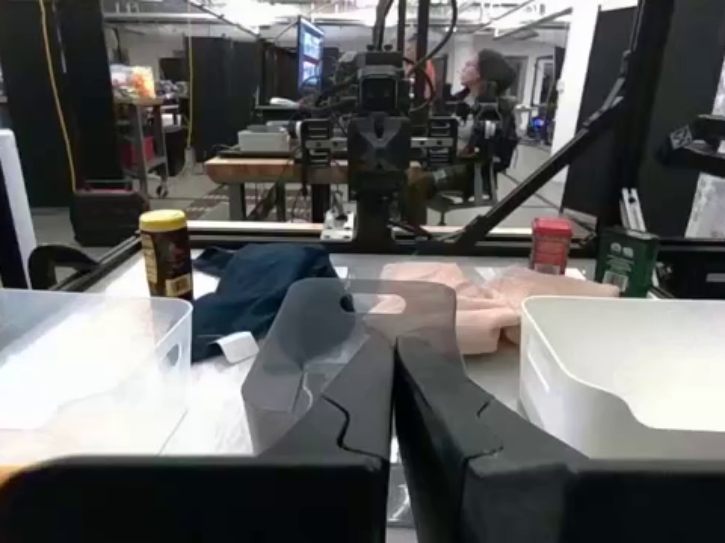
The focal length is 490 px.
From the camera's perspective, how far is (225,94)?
4402mm

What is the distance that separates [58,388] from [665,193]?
3.14m

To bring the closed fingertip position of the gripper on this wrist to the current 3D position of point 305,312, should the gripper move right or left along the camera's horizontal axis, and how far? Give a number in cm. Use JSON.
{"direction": "left", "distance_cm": 5.7}

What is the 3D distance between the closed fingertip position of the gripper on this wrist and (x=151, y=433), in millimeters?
284

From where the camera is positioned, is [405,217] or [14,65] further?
[14,65]

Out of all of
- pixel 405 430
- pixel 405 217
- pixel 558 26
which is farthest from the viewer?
pixel 558 26

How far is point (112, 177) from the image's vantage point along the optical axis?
3.80 m

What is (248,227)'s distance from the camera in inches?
33.91

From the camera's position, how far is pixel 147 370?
317 millimetres

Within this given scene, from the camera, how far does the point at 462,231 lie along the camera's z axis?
30.71 inches

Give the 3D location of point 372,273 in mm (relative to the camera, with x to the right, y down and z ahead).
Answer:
(13, 3, 691)

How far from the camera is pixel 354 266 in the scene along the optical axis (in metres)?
0.72

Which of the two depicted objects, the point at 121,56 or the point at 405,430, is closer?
the point at 405,430

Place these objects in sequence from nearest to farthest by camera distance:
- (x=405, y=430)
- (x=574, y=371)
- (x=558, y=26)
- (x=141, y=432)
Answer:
1. (x=405, y=430)
2. (x=141, y=432)
3. (x=574, y=371)
4. (x=558, y=26)

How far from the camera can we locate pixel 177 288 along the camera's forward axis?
0.51m

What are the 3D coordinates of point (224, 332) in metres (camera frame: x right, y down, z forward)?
(-0.142, 0.063, 0.498)

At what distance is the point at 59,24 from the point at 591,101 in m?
3.83

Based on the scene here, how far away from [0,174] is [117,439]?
2333 mm

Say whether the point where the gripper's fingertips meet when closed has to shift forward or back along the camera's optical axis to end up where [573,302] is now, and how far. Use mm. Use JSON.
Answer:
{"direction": "forward", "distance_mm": 284}

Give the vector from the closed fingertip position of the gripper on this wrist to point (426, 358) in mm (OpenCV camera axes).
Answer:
(4, -4, -18)

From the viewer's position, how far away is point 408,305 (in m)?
0.46

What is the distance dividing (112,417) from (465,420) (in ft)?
0.93

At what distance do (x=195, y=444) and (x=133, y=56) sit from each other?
16.616ft

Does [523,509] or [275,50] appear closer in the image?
[523,509]

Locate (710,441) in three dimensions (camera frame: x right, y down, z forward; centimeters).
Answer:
(19.9, 9.7, 28.0)

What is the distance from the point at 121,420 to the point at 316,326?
177mm

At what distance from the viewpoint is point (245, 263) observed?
2.112 feet
